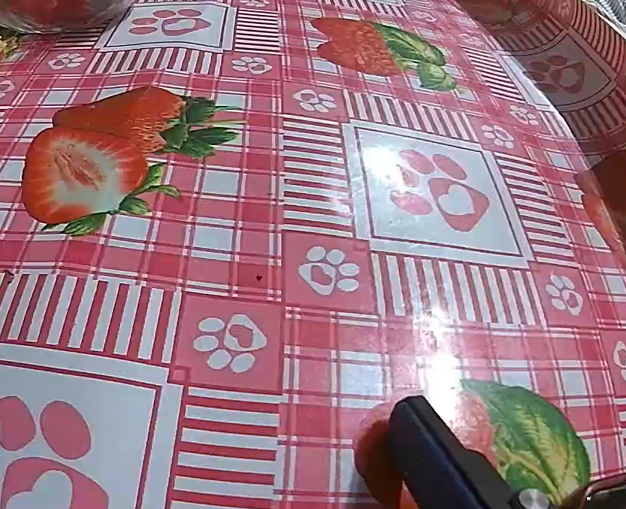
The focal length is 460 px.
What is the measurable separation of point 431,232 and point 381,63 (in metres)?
0.12

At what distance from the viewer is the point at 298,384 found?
4.78 inches

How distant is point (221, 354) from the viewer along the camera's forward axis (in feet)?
0.40

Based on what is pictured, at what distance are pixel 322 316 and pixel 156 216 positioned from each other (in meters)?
0.06

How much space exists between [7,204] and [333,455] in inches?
5.38

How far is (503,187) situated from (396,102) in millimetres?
67

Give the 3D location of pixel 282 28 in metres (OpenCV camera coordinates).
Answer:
(-0.011, -0.134, 0.253)

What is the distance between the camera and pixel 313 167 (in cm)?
17.6

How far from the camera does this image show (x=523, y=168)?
0.21 metres

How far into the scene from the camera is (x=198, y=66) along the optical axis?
210 millimetres

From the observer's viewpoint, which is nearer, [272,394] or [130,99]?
[272,394]

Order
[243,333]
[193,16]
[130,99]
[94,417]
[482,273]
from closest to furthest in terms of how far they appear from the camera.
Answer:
1. [94,417]
2. [243,333]
3. [482,273]
4. [130,99]
5. [193,16]

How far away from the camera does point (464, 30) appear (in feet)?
1.02

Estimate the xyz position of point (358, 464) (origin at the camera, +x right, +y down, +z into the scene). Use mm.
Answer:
(14, 53, 111)

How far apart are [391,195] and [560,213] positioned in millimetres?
90

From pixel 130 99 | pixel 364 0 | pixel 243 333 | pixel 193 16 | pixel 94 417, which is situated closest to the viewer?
pixel 94 417

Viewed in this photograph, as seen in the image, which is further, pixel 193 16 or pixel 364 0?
pixel 364 0

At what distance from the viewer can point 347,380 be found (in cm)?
12.5

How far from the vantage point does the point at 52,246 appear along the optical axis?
130 mm

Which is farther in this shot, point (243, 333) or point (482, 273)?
point (482, 273)

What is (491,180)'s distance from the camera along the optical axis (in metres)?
0.20

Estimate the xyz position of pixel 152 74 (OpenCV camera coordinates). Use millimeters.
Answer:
(-72, -87, 199)

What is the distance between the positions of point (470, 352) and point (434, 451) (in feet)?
0.18
